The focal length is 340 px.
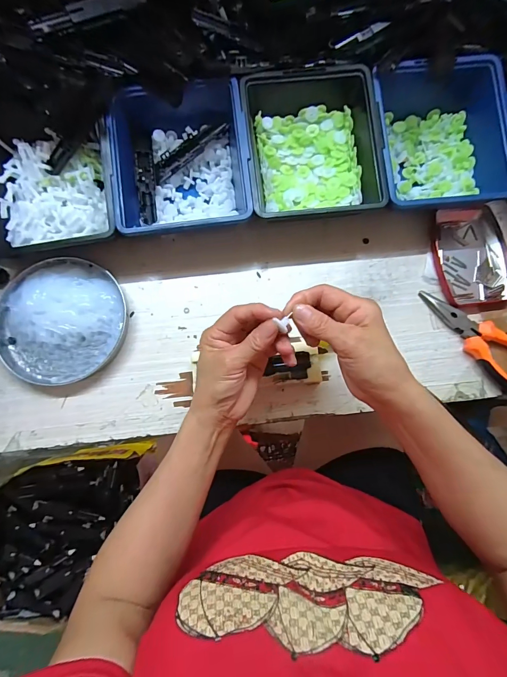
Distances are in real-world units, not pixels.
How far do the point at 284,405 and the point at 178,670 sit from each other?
23.5 cm

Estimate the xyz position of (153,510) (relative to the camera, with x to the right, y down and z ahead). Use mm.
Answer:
(-88, 151, 300)

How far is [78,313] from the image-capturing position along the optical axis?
38.2 cm

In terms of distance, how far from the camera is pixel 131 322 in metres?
0.401

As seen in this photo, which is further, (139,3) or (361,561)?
(139,3)

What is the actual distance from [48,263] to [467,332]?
49.0 cm

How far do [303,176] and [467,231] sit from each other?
8.49 inches

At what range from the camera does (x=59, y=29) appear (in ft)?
1.101

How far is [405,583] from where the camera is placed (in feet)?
0.770

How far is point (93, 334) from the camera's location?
1.273 ft

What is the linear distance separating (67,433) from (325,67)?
0.495 meters

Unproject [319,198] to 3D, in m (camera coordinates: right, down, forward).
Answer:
(0.078, -0.165, 0.403)

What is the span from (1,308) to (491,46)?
2.053 ft

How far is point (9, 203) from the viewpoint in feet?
1.259

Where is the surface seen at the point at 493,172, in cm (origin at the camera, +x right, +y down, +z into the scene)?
(27.6, -19.1, 39.2)

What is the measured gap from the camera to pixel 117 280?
1.338 feet

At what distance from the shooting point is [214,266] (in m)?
0.432

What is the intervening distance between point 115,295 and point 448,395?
15.66 inches

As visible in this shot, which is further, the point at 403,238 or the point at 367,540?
the point at 403,238

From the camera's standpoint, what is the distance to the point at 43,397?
38.2 centimetres

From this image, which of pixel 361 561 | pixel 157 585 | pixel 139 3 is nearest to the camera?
pixel 361 561

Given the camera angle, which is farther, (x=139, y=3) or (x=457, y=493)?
(x=139, y=3)

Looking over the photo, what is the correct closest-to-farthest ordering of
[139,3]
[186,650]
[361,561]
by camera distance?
[186,650] < [361,561] < [139,3]
